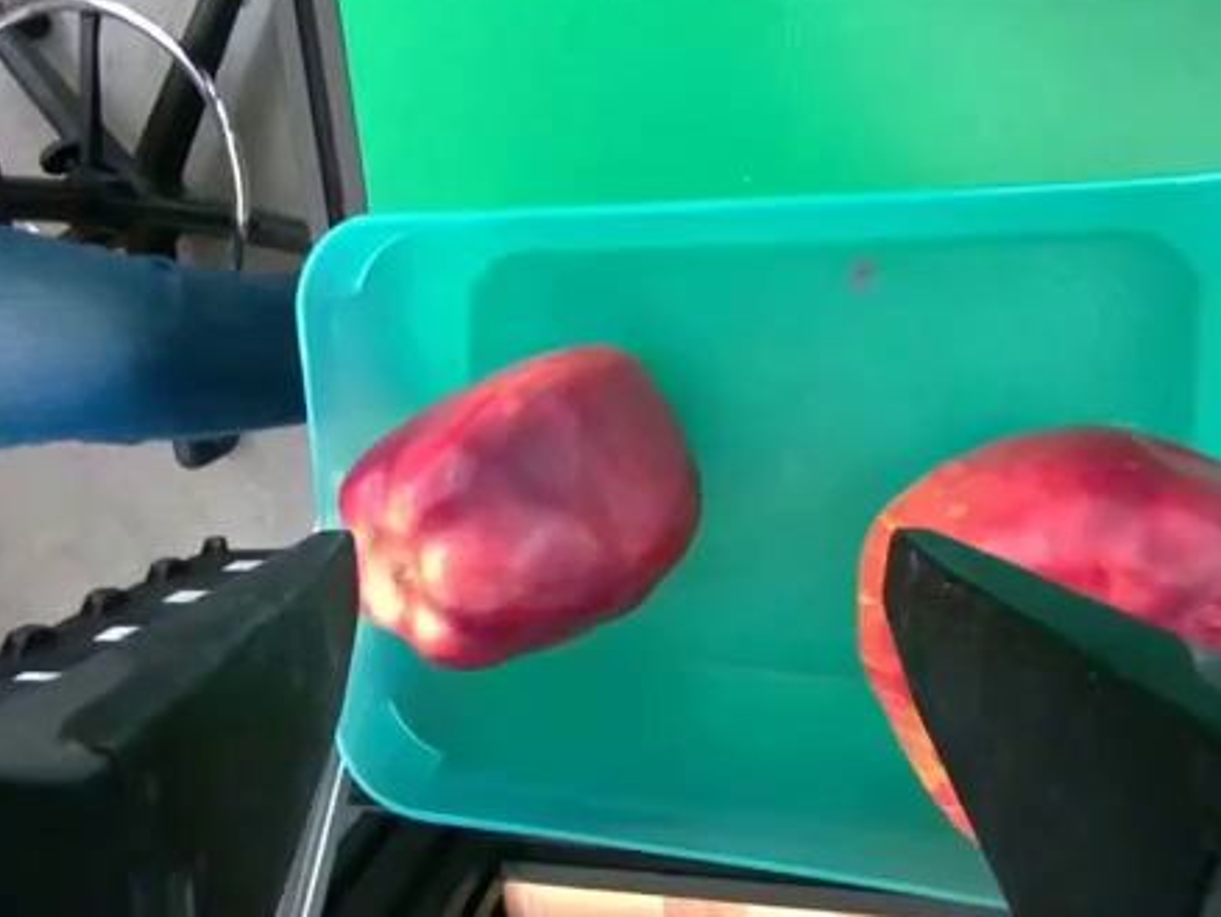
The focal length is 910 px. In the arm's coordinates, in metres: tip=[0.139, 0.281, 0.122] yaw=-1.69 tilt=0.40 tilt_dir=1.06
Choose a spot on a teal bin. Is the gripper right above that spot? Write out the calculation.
Teal bin: at (832, 307)
Where the gripper would land: (774, 391)
Error right in the image ≈ 0.013 m
Error up in the image ≈ 0.021 m
Image right, in the arm's axes = (cos(yaw), sin(yaw)) = (cos(-1.69), sin(-1.69)) = (-0.119, -0.993)
Image up, in the arm's axes = (-sin(yaw), cos(yaw)) = (0.993, -0.119)
Move = error right × image right + error up × image up = 0.013 × (-0.119, -0.993) + 0.021 × (0.993, -0.119) = (0.019, -0.015) m
New position = tip + move = (0.139, 0.281) + (0.019, -0.015) = (0.158, 0.266) m
Distance to move = √(0.019² + (-0.015)²) = 0.024 m
Lined up (within 0.02 m)? 0.024 ≥ 0.02, so no
